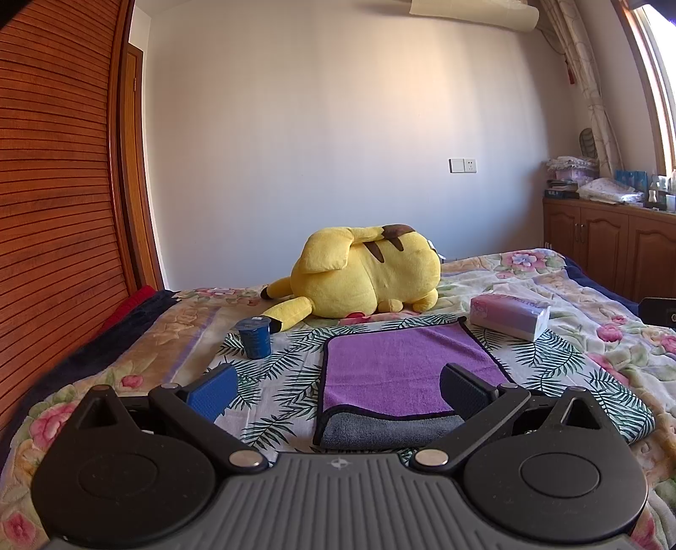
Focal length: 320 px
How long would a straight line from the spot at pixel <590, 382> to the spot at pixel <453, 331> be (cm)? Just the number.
28.7
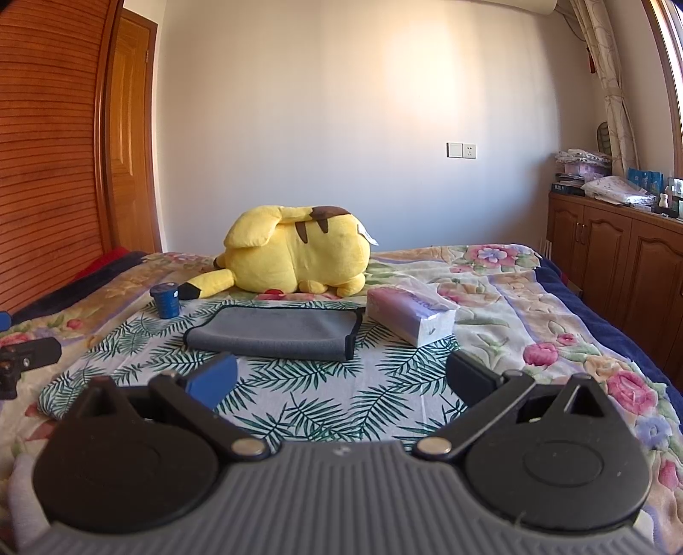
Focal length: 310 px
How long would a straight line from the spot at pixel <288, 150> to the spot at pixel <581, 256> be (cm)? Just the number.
167.0
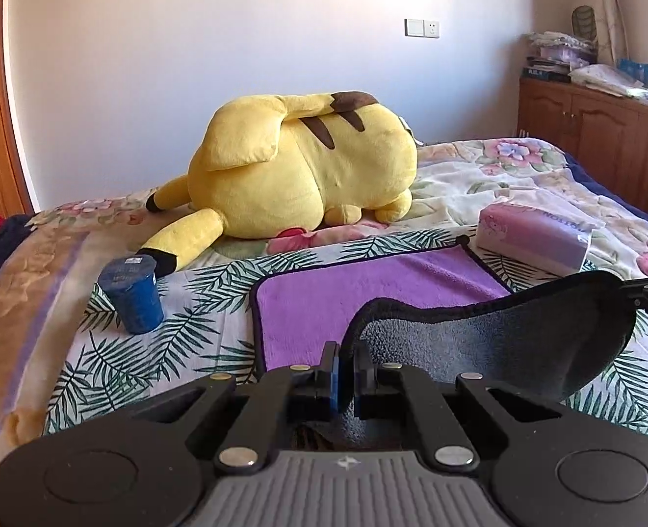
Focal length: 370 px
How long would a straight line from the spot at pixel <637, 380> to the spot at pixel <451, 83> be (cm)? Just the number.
161.0
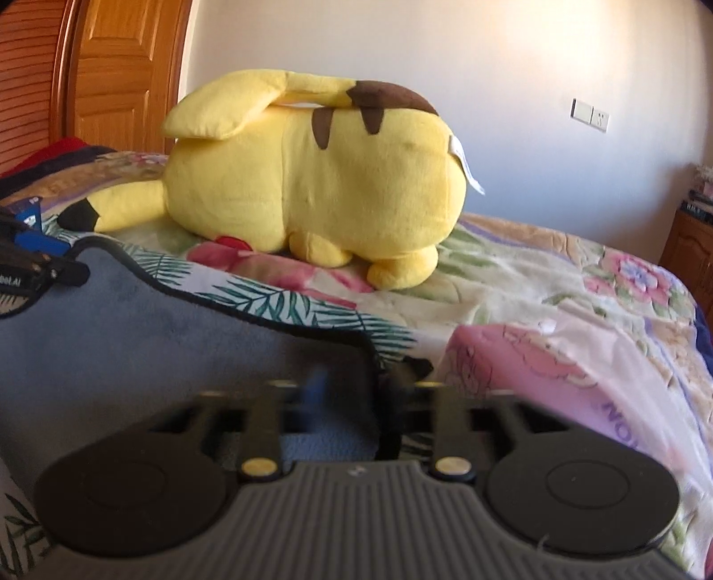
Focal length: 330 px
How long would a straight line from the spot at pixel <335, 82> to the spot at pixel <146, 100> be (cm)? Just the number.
143.6
